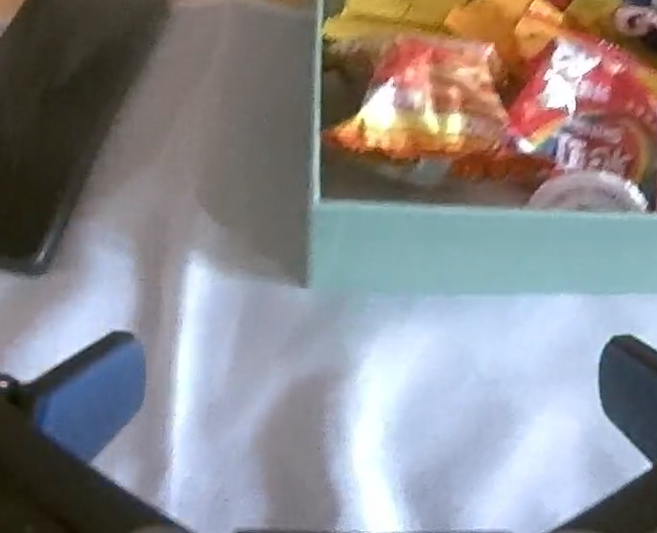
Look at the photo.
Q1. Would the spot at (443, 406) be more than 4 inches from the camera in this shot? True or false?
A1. true

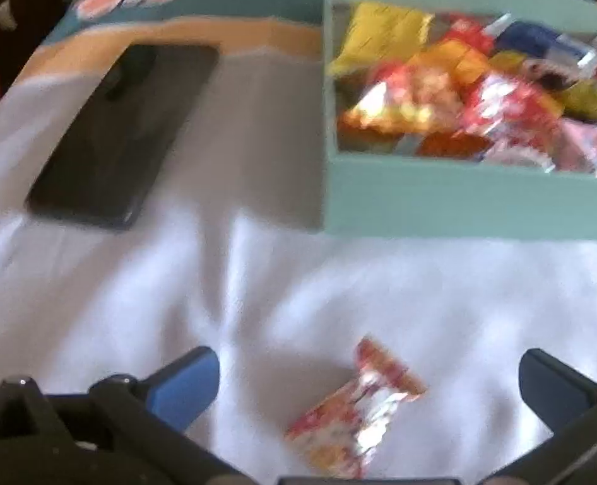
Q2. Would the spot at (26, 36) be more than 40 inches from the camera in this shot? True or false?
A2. false

